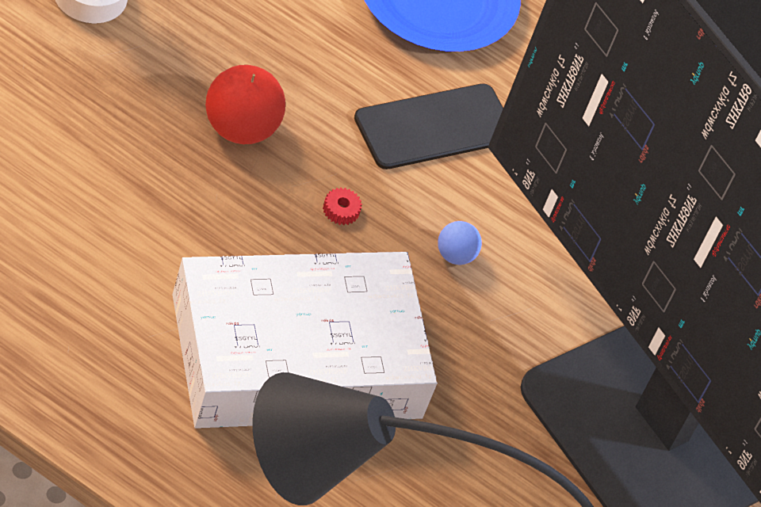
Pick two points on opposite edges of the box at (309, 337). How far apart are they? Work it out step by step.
Real span ≈ 22.8 cm
Opposite edges: (181, 343), (425, 332)
Span in the image = √((425 − 181)² + (343 − 332)²) = 244 px
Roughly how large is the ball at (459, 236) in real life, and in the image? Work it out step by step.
Real span ≈ 4.2 cm
Opposite edges: (459, 221), (459, 264)
Span in the image = 264 − 221 = 43 px
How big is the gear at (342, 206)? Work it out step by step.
Real span ≈ 3.7 cm
Opposite edges: (324, 200), (360, 212)
Span in the image = √((360 − 324)² + (212 − 200)²) = 38 px
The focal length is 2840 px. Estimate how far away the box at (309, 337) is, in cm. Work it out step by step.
Depth = focal length × real span / span in the image = 2840 × 22.8 / 244 = 265.4 cm
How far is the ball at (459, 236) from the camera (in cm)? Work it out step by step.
Depth = focal length × real span / span in the image = 2840 × 4.2 / 43 = 277.4 cm
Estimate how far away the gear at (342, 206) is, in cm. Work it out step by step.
Depth = focal length × real span / span in the image = 2840 × 3.7 / 38 = 276.5 cm
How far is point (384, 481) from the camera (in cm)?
262.3
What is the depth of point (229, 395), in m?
2.576
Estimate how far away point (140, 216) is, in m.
2.740
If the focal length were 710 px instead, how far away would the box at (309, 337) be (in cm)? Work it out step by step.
Depth = focal length × real span / span in the image = 710 × 22.8 / 244 = 66.3 cm
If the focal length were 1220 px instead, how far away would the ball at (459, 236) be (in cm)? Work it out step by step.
Depth = focal length × real span / span in the image = 1220 × 4.2 / 43 = 119.2 cm
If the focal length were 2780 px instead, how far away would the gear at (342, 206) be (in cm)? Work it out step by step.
Depth = focal length × real span / span in the image = 2780 × 3.7 / 38 = 270.7 cm
